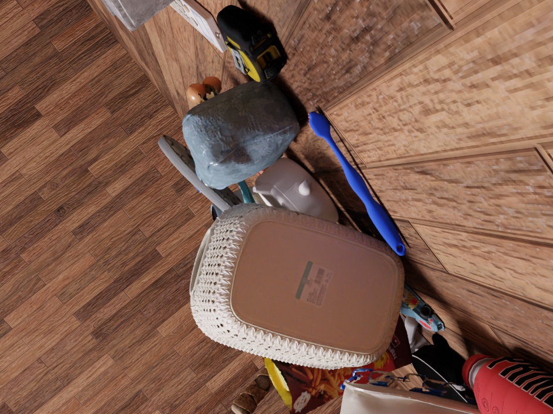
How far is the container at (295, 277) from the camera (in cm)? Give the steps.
Opposite edges: (194, 263), (398, 317)
Actual size ≈ 24.9 cm
Size in the image = √((398 - 194)² + (317 - 263)²) = 211 px
Focal length ≈ 540 px
Distance from the camera = focal length × actual size / size in the image = 540 × 24.9 / 211 = 63.7 cm
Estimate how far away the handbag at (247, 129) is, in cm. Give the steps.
Opposite edges: (192, 156), (291, 106)
Actual size ≈ 12.3 cm
Size in the image = √((291 - 192)² + (156 - 106)²) = 111 px
Distance from the camera = focal length × actual size / size in the image = 540 × 12.3 / 111 = 59.8 cm
